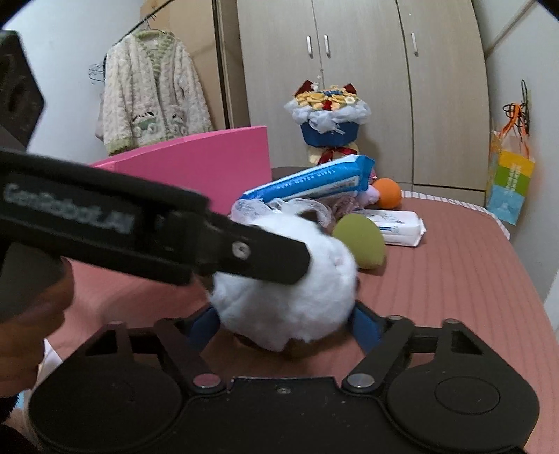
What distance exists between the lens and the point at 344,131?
76.6 centimetres

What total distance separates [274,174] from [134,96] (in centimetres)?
87.2

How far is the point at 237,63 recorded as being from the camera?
1.146 metres

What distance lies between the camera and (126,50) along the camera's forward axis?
2.480 feet

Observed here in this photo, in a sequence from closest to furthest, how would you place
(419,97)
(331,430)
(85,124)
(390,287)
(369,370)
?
(331,430)
(369,370)
(390,287)
(419,97)
(85,124)

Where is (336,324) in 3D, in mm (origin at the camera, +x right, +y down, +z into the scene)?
(26, 36, 117)

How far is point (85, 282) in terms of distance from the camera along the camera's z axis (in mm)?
218

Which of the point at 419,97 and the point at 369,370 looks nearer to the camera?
the point at 369,370

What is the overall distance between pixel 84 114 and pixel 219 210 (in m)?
1.573

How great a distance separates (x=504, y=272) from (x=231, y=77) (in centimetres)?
142.3

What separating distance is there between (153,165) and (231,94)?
3.954 feet

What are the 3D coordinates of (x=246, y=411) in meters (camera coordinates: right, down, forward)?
(-0.008, 0.035, 0.047)

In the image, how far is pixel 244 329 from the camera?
0.117 metres

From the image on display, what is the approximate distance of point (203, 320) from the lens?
110mm

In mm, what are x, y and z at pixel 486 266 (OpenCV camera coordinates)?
(191, 19, 188)

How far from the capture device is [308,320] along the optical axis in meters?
0.111

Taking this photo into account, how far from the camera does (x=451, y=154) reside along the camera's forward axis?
33.37 inches

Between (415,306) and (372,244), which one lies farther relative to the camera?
(372,244)

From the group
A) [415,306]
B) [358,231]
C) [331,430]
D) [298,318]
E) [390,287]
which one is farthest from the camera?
[358,231]

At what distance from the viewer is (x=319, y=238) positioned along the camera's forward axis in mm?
120

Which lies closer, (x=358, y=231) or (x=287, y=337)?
(x=287, y=337)

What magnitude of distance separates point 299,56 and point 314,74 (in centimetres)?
10.8

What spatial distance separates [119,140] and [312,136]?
77.9cm
